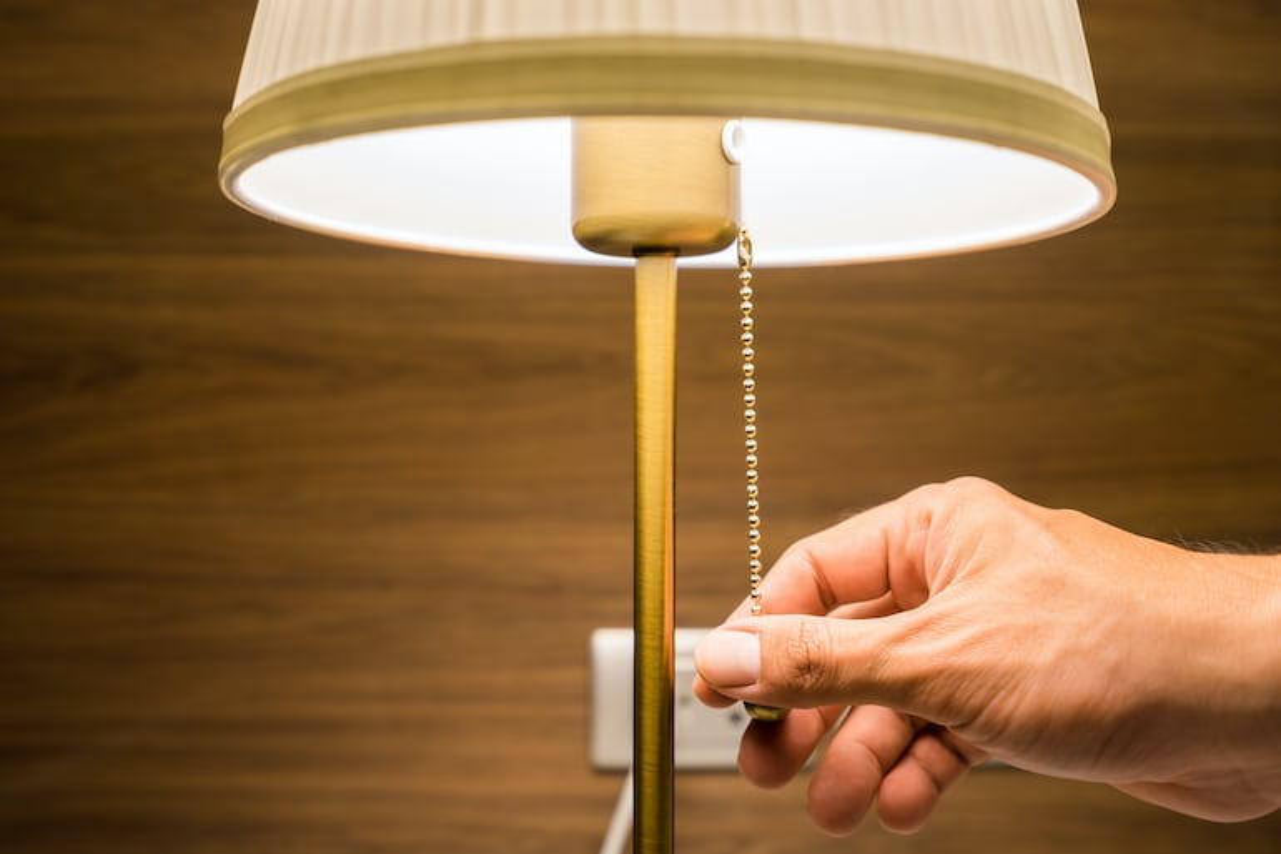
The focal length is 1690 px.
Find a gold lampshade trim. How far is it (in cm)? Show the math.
Position in the image: (672, 90)
Opposite edges: (233, 110), (1105, 124)
Apparent size = √((1105 - 233)² + (124 - 110)²) = 872 px
Actual size ≈ 21.6 cm
Depth = focal length · actual size / apparent size = 1690 · 21.6 / 872 = 41.9 cm
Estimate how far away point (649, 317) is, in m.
0.539
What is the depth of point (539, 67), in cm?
41.4
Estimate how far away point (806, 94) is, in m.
0.414
